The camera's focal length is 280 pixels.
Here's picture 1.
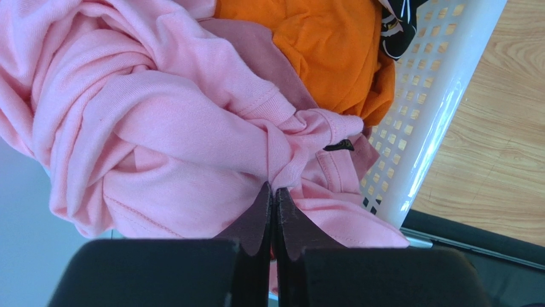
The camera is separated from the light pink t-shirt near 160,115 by 0.130m.
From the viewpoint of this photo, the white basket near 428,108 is 0.163m away.
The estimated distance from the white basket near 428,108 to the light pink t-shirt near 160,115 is 0.150m.
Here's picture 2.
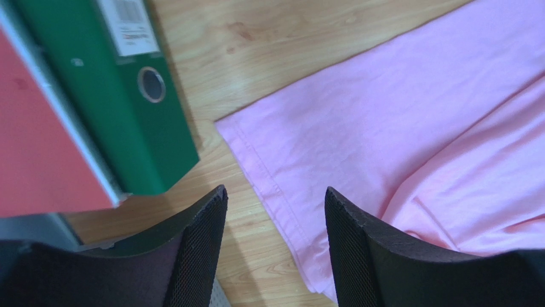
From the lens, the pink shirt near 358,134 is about 0.300m away.
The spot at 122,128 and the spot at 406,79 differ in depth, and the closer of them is the spot at 122,128.
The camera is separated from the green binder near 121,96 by 0.209m.
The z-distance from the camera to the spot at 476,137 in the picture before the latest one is 0.265m.
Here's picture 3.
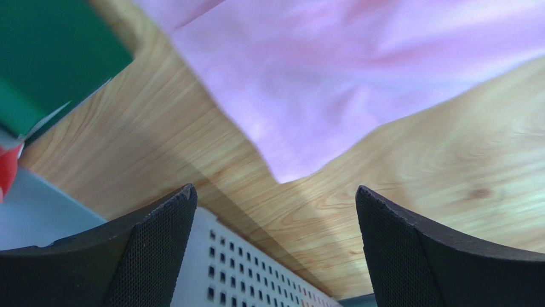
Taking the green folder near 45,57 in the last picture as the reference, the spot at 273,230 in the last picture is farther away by 0.155m.
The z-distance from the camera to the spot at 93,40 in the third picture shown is 0.156m.
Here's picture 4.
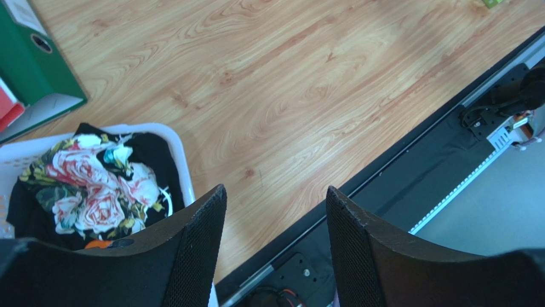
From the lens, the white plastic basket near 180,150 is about 0.356m away.
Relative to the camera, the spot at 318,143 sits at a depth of 0.499m.
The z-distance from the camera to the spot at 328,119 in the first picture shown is 0.153m.
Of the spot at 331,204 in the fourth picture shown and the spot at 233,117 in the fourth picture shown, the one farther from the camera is the spot at 233,117 in the fourth picture shown.
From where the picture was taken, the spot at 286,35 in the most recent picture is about 0.506m away.
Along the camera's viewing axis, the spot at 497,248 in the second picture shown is 0.359m out.
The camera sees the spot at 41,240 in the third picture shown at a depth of 0.271m.
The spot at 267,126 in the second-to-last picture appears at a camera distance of 0.211m.
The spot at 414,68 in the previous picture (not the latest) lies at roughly 0.171m from the camera.
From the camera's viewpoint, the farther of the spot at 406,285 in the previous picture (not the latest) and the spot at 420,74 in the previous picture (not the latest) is the spot at 420,74 in the previous picture (not the latest).
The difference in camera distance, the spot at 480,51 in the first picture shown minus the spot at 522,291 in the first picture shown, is -0.156m.
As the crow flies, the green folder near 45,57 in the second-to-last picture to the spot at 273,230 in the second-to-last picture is 0.228m.
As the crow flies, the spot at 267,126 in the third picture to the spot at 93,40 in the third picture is 0.120m.
